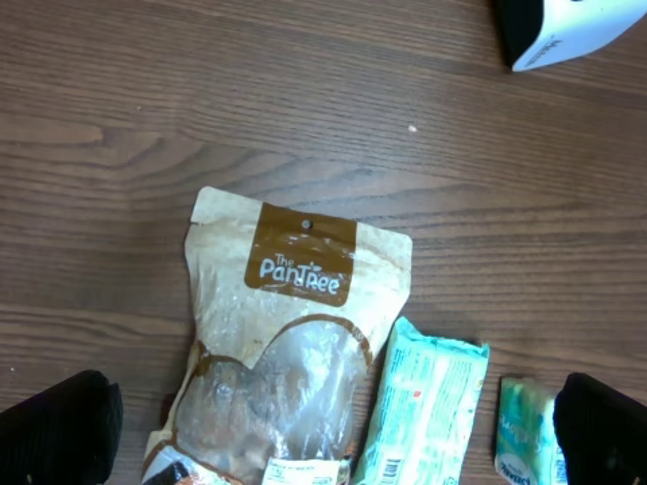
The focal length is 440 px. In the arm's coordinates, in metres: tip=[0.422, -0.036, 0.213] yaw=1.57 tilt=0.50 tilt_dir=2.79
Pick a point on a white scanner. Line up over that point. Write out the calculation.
White scanner: at (554, 28)
Where the gripper would land: (267, 299)
Error right in the picture: about 0.184 m
Error up in the picture: about 0.179 m
Picture right, in the arm's axes = (cos(yaw), sin(yaw)) = (cos(1.57), sin(1.57)) = (0.001, 1.000)
Picture up, in the arm's axes = (-sin(yaw), cos(yaw)) = (-1.000, 0.001)
Move = error right * picture right + error up * picture up = 0.184 * (0.001, 1.000) + 0.179 * (-1.000, 0.001) = (-0.179, 0.184) m
New position = tip + move = (0.422, -0.036) + (-0.179, 0.184) = (0.243, 0.148) m
Length of the move = sqrt((-0.179)^2 + 0.184^2) = 0.257 m
Lined up before moving (within 0.02 m)? 0.257 >= 0.02, so no
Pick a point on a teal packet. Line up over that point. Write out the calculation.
Teal packet: at (434, 372)
Where the gripper would land: (267, 299)
Error right in the picture: about 0.116 m
Error up in the picture: about -0.053 m
Picture right, in the arm's axes = (cos(yaw), sin(yaw)) = (cos(1.57), sin(1.57)) = (0.001, 1.000)
Picture up, in the arm's axes = (-sin(yaw), cos(yaw)) = (-1.000, 0.001)
Move = error right * picture right + error up * picture up = 0.116 * (0.001, 1.000) + (-0.053) * (-1.000, 0.001) = (0.053, 0.116) m
New position = tip + move = (0.422, -0.036) + (0.053, 0.116) = (0.475, 0.080) m
Length of the move = sqrt(0.053^2 + 0.116^2) = 0.128 m
Lined up before moving (within 0.02 m)? 0.128 >= 0.02, so no
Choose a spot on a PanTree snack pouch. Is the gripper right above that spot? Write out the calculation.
PanTree snack pouch: at (302, 275)
Where the gripper would land: (267, 299)
Error right in the picture: about 0.023 m
Error up in the picture: about 0.015 m
Picture right, in the arm's axes = (cos(yaw), sin(yaw)) = (cos(1.57), sin(1.57)) = (0.001, 1.000)
Picture up, in the arm's axes = (-sin(yaw), cos(yaw)) = (-1.000, 0.001)
Move = error right * picture right + error up * picture up = 0.023 * (0.001, 1.000) + 0.015 * (-1.000, 0.001) = (-0.015, 0.023) m
New position = tip + move = (0.422, -0.036) + (-0.015, 0.023) = (0.407, -0.013) m
Length of the move = sqrt((-0.015)^2 + 0.023^2) = 0.027 m
Lined up (within 0.02 m)? 0.027 >= 0.02, so no
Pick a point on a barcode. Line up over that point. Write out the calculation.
Barcode: at (392, 464)
Where the gripper would land: (267, 299)
Error right in the picture: about 0.088 m
Error up in the picture: about -0.117 m
Picture right, in the arm's axes = (cos(yaw), sin(yaw)) = (cos(1.57), sin(1.57)) = (0.001, 1.000)
Picture up, in the arm's axes = (-sin(yaw), cos(yaw)) = (-1.000, 0.001)
Move = error right * picture right + error up * picture up = 0.088 * (0.001, 1.000) + (-0.117) * (-1.000, 0.001) = (0.117, 0.088) m
New position = tip + move = (0.422, -0.036) + (0.117, 0.088) = (0.539, 0.052) m
Length of the move = sqrt(0.117^2 + 0.088^2) = 0.146 m
Lined up before moving (within 0.02 m)? 0.146 >= 0.02, so no
